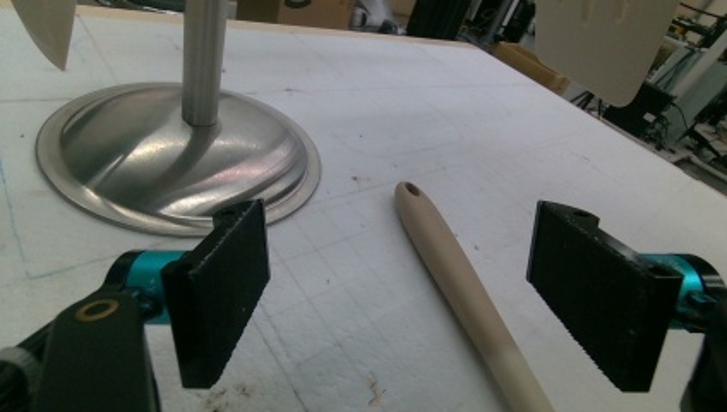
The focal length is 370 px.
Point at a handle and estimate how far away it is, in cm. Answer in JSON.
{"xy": [443, 254], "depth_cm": 20.2}
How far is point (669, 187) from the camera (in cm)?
47.0
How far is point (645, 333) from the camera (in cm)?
6.7
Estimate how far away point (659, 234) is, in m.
0.353
